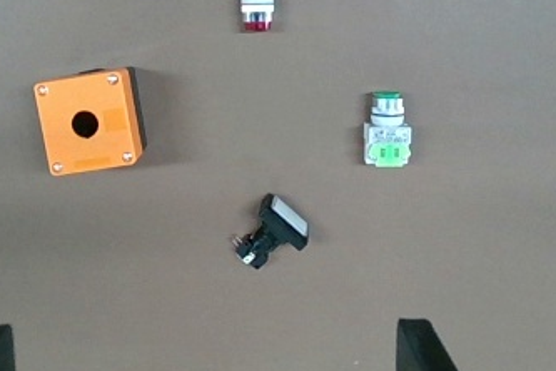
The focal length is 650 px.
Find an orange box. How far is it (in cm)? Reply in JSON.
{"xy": [90, 109], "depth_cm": 52.3}
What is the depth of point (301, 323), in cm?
60.6
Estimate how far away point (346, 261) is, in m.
0.60
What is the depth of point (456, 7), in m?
0.57
